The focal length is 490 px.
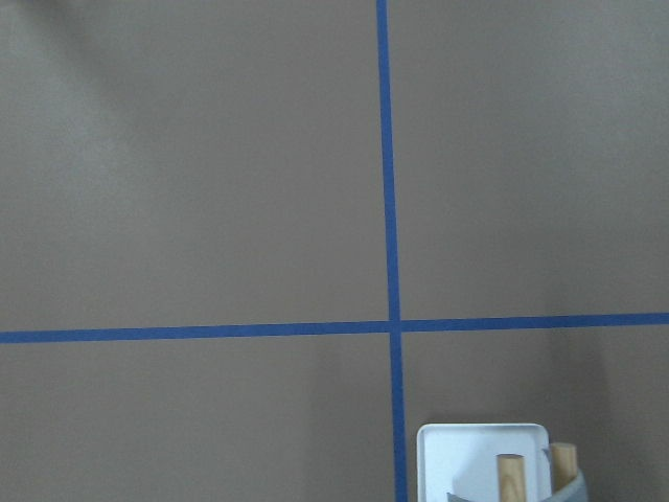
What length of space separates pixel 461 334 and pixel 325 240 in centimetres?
14.5

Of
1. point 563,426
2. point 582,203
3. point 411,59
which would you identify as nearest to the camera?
point 563,426

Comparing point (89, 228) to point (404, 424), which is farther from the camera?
point (89, 228)

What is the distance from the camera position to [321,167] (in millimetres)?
451

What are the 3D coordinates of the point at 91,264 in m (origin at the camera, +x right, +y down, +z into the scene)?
(-0.219, 0.009, 0.437)

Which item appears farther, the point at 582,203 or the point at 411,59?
the point at 411,59

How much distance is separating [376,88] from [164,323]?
293 millimetres

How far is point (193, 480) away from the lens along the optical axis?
0.401 m

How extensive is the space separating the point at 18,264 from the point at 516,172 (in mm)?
461

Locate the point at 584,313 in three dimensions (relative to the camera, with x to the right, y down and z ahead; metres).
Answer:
(0.217, 0.052, 0.422)

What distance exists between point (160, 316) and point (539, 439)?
33.7 cm

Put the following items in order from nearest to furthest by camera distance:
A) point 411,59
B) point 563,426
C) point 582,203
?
1. point 563,426
2. point 582,203
3. point 411,59

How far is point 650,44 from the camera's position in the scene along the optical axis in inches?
18.54

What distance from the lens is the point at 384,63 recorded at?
1.544 feet

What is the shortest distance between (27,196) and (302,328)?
28.5 centimetres

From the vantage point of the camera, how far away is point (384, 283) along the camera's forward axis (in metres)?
0.430

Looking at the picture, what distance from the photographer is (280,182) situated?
0.449m

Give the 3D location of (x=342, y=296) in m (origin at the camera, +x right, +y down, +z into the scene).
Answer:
(0.006, 0.038, 0.428)

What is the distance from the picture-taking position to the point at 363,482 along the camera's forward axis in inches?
15.70

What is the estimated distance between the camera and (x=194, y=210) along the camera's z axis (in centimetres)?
44.5

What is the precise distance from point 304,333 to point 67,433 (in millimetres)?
217

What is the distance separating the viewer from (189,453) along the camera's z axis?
0.405m
